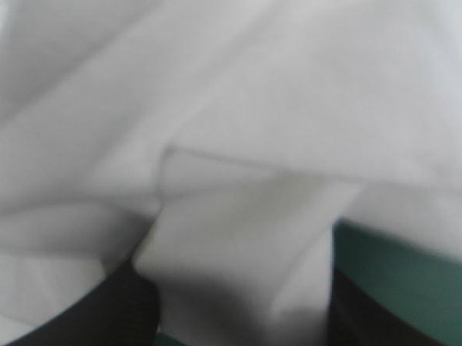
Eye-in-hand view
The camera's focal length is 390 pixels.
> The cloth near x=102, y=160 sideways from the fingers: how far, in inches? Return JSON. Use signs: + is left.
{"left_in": 1.5}
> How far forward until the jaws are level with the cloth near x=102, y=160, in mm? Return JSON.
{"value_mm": 6}
